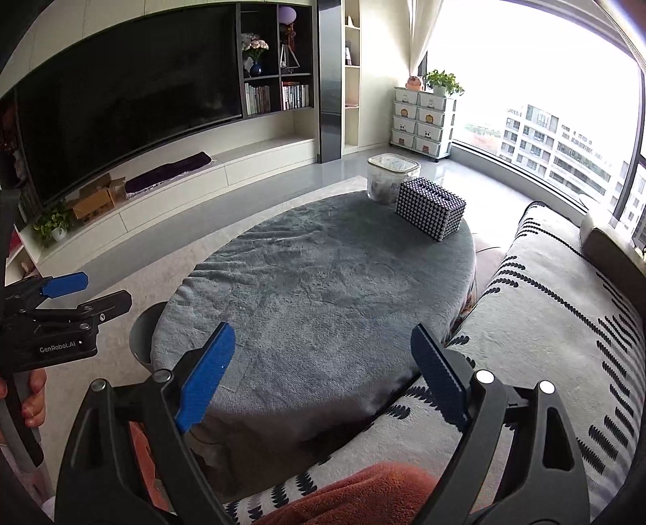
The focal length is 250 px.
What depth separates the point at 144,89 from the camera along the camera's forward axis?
1008mm

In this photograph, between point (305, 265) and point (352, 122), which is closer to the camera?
point (305, 265)

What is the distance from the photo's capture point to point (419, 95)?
208.6cm

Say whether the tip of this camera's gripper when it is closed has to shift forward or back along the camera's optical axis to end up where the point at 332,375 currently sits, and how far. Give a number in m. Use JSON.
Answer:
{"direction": "forward", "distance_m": 0.251}

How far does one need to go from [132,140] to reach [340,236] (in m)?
1.564

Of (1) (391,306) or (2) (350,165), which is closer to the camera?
(1) (391,306)

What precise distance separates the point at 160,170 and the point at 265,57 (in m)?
1.218

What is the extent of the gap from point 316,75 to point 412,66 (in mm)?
1520

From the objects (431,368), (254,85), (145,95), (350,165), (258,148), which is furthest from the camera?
(350,165)

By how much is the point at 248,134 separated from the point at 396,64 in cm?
189.3

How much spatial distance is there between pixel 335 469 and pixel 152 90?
6.516 feet

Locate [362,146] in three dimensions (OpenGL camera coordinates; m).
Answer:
(0.438, 1.248, -2.520)

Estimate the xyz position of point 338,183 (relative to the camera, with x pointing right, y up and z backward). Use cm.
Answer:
(12.2, 59.8, -188.0)

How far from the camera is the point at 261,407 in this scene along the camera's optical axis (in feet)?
1.098

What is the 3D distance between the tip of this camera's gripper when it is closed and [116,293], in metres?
0.157

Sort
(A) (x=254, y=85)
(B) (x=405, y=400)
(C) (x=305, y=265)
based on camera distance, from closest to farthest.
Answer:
(B) (x=405, y=400), (C) (x=305, y=265), (A) (x=254, y=85)

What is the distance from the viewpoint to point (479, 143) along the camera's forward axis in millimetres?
2306

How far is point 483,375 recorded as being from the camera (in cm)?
6.9

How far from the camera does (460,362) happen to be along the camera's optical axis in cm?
8.2

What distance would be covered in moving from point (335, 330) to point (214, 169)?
1689mm

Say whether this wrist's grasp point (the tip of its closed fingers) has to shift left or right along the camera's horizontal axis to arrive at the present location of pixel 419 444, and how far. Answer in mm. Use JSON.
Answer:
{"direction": "right", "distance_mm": 140}

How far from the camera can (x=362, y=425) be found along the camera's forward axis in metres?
0.414

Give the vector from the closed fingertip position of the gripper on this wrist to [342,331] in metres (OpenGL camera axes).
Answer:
(0.036, -0.094, -0.315)

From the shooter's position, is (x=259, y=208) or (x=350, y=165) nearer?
(x=259, y=208)

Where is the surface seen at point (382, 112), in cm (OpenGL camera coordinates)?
(68.1, 168.2, -241.2)

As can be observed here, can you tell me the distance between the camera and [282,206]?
63.46 inches

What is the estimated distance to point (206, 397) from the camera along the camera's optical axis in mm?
80
